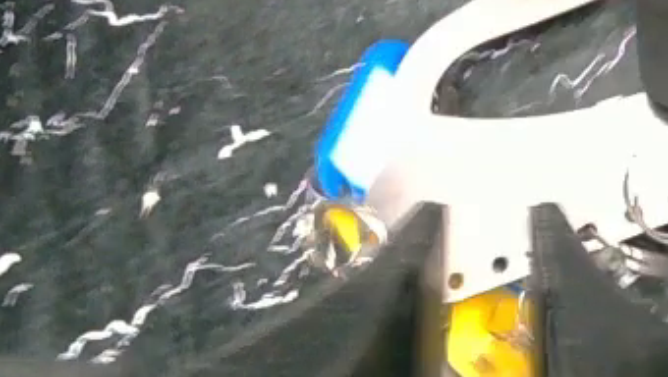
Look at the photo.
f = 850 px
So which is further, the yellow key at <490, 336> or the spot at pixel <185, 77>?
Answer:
The spot at pixel <185, 77> is farther.
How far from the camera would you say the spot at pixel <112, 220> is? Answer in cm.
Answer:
It's 27.8 cm away.
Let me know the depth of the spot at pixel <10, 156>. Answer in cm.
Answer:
Close to 31.0 cm.
